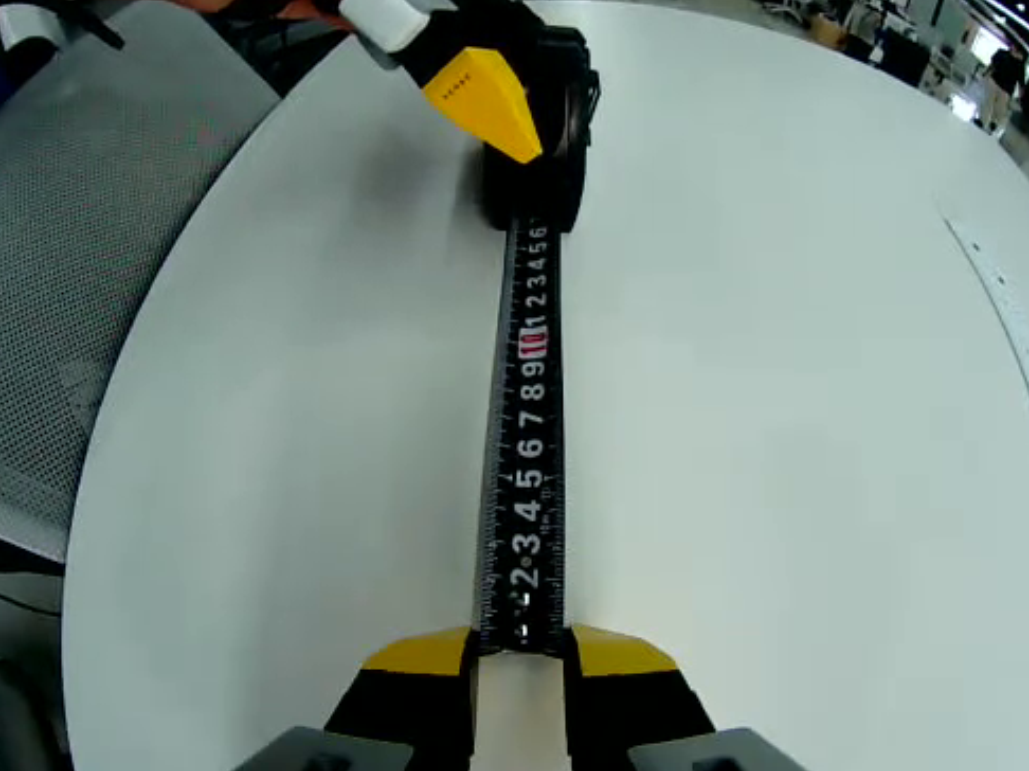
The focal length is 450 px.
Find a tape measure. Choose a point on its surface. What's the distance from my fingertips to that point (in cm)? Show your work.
Where the fingertips would meet: at (519, 623), depth ≈ 12.5 cm
Tape measure: at (524, 460), depth ≈ 12.9 cm
Ahead = object depth - fingertip depth = 12.9 - 12.5 = 0.4 cm
Right of the fingertips ≈ 0.1 cm
Down from the fingertips ≈ -5.0 cm
Distance = √(ahead² + right² + down²) = √(0.4² + 0.1² + (-5.0)²) = 5.0 cm
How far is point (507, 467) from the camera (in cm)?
12.9
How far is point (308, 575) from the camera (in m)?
0.14
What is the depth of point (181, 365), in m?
0.18
